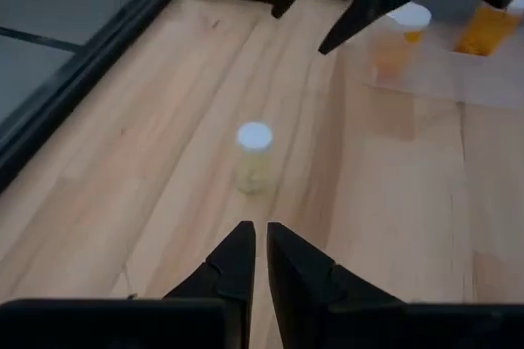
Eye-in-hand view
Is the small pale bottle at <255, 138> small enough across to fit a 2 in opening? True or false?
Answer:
true
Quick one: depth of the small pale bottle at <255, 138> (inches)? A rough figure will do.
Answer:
9 in
